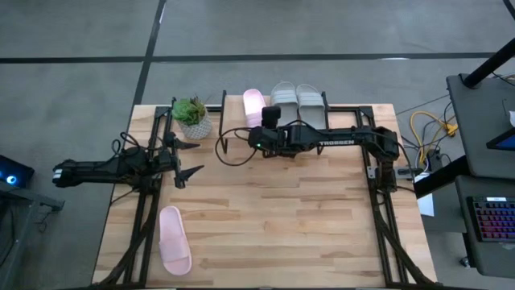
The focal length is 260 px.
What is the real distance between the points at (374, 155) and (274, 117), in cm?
32.2
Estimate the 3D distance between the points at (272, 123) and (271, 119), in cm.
1.9
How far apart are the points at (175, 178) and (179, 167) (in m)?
0.048
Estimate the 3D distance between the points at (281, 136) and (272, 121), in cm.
12.2
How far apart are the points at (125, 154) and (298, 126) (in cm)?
51.0
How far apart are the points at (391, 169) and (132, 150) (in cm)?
80.1
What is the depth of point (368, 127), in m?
0.679
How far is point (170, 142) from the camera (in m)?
0.829
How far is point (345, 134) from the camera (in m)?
0.689
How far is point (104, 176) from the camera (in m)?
0.896
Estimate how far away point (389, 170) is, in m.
0.825
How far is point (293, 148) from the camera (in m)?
0.715
